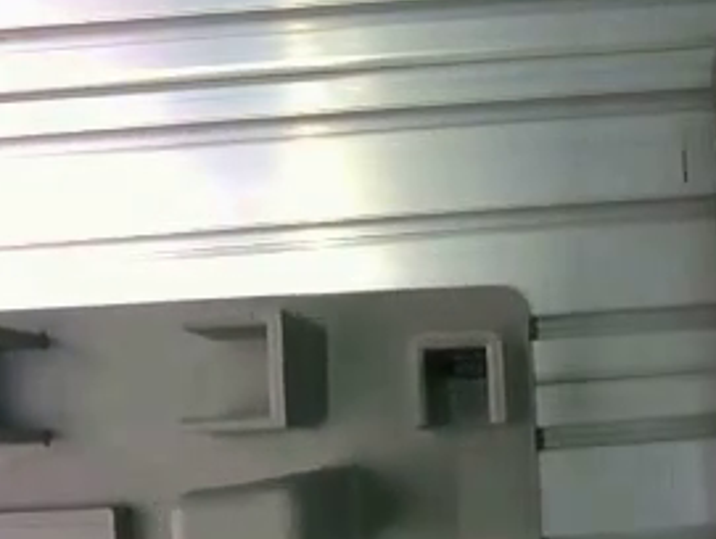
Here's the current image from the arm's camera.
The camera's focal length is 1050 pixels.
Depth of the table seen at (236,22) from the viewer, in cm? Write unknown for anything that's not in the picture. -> 40.4
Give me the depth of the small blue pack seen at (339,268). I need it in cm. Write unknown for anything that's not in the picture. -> unknown
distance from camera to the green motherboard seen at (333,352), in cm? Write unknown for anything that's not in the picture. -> unknown
